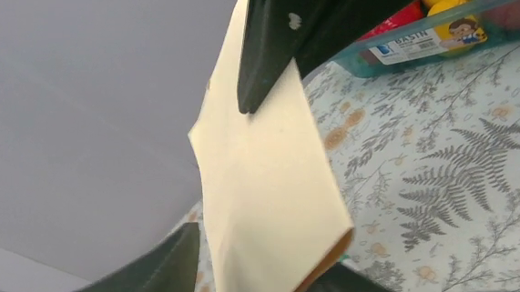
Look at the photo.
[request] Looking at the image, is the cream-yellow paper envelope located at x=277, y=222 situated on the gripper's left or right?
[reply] right
